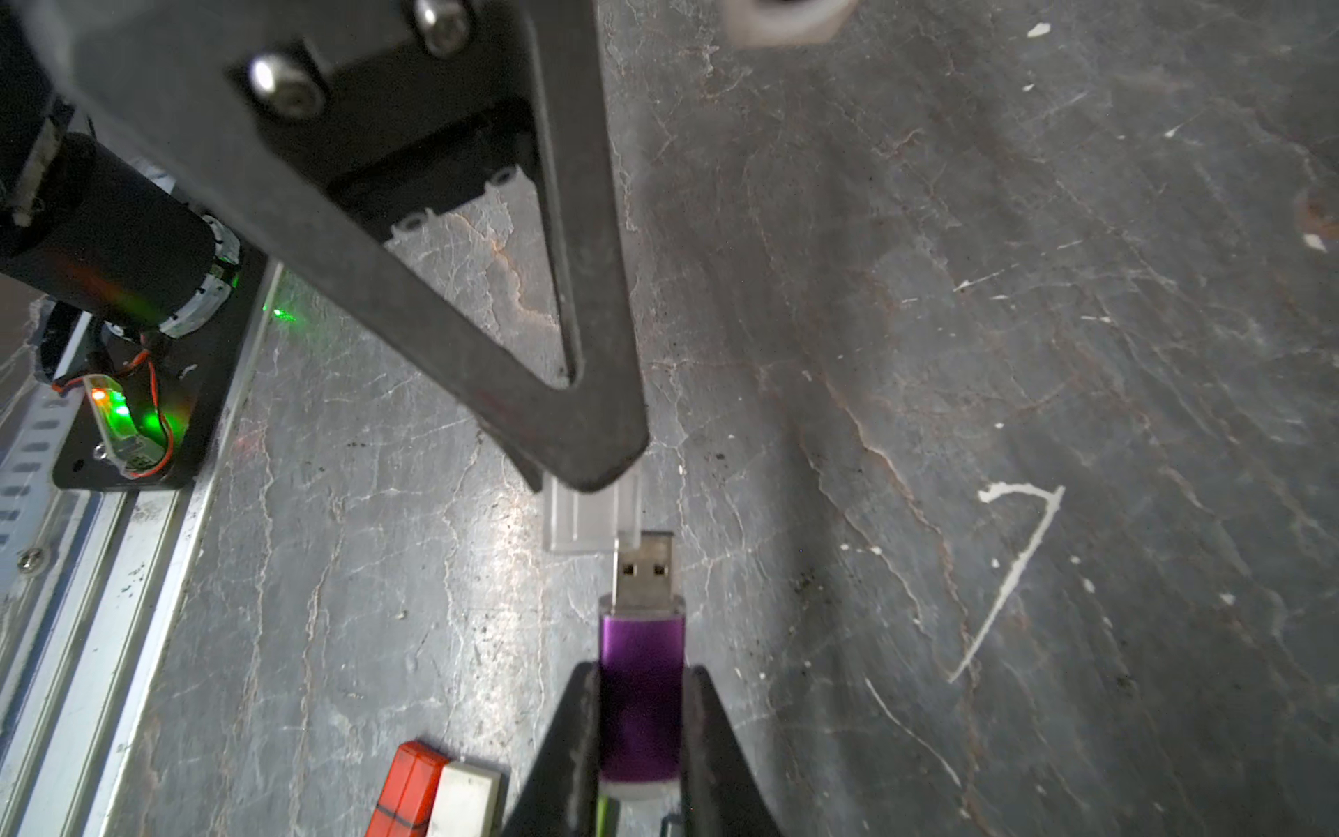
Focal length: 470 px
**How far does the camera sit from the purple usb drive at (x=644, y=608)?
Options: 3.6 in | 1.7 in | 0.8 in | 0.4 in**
3.6 in

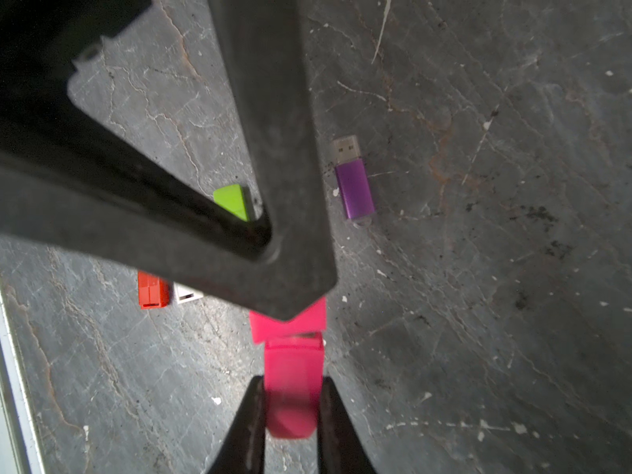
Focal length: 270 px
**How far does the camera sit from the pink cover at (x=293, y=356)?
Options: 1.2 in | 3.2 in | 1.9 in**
3.2 in

